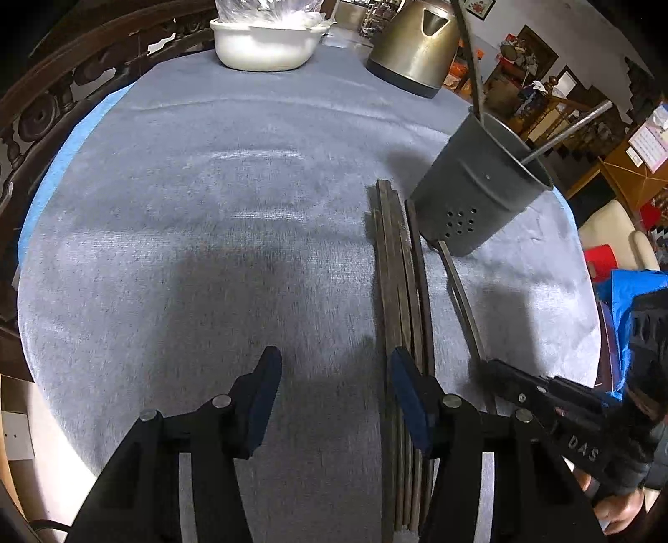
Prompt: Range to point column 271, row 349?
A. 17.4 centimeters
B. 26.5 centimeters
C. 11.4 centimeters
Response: C

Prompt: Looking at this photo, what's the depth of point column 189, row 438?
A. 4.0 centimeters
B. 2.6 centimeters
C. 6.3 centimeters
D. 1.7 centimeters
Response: C

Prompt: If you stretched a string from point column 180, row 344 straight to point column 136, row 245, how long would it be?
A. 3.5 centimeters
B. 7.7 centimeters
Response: B

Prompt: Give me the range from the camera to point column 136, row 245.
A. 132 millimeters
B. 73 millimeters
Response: A

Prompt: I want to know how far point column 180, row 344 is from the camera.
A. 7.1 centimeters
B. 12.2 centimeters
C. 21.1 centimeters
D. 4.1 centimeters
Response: B

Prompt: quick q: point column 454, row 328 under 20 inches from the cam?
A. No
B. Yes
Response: B

